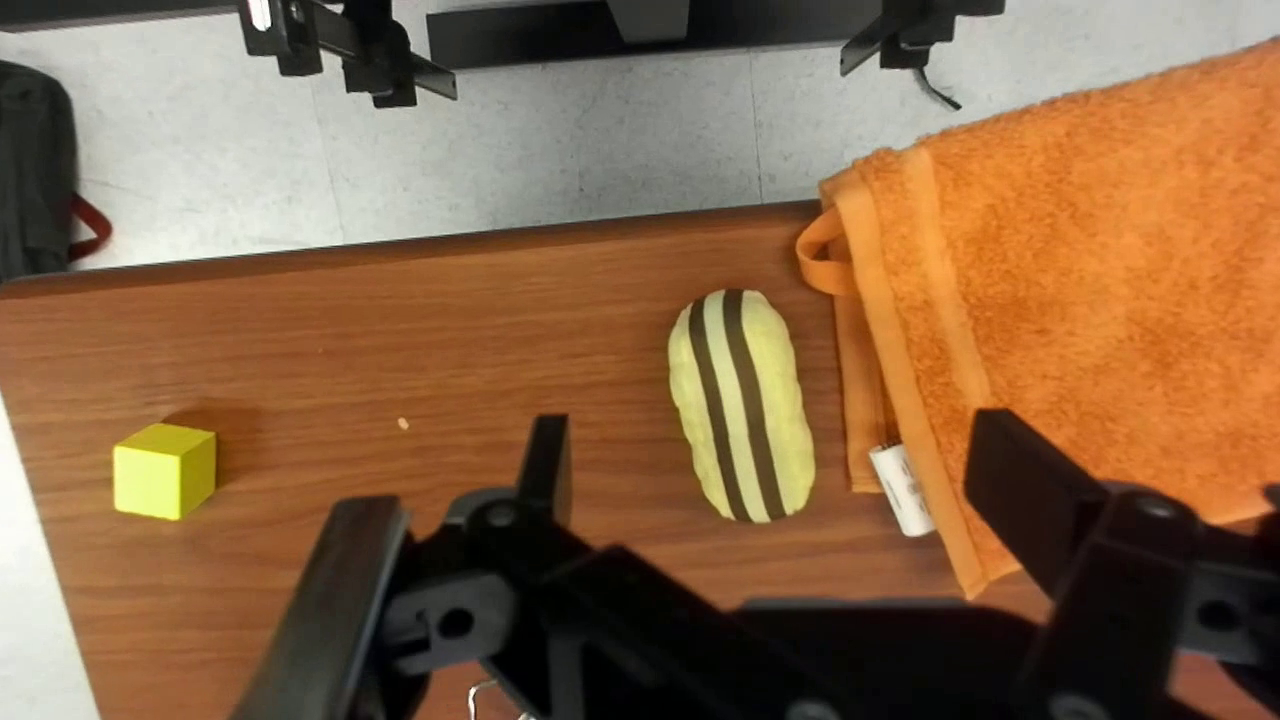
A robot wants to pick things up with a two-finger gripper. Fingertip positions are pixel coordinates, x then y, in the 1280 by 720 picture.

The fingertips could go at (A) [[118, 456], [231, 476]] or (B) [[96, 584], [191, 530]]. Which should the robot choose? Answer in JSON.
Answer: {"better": "A", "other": "misses"}

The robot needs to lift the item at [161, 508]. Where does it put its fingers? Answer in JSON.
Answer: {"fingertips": [[171, 408], [178, 522]]}

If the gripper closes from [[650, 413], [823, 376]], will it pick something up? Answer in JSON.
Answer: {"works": true}

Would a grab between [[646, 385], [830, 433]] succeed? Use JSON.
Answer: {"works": true}

